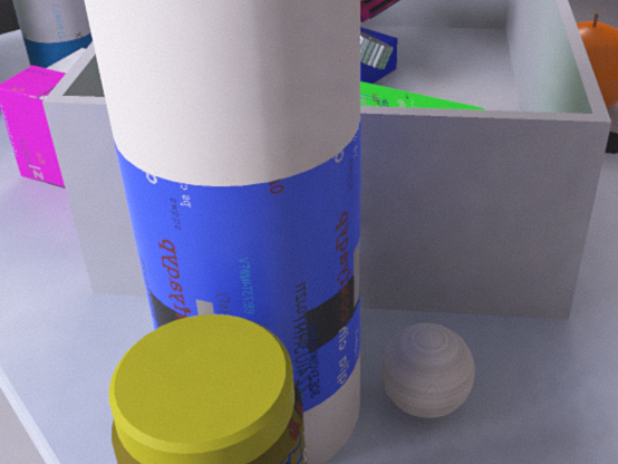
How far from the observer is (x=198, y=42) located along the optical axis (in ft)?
0.730

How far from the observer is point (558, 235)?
384 millimetres

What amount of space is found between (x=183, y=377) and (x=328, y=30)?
0.374ft

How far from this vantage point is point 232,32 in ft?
0.725

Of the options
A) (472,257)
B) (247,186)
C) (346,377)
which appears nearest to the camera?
(247,186)

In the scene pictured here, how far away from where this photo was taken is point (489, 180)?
0.370 metres

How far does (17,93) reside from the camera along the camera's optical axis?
0.498 meters

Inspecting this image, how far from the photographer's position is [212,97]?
233 mm

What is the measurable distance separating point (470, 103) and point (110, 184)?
1.012ft

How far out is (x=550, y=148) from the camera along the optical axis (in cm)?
35.5

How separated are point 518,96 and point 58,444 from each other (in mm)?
415

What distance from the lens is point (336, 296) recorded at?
30.1 cm

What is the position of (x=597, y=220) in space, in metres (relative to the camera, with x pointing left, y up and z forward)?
(-0.178, 0.007, 0.484)

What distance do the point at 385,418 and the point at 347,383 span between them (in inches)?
1.69

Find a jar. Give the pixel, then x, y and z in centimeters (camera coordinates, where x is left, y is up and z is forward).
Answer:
(211, 437), at (2.7, -5.8, 22.7)

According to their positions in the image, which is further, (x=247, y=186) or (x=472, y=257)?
(x=472, y=257)

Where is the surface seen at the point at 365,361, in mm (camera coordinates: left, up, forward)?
(-28, -65, 399)

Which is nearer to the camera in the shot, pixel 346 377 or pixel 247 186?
pixel 247 186

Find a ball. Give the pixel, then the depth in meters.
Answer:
(427, 370), 0.344 meters
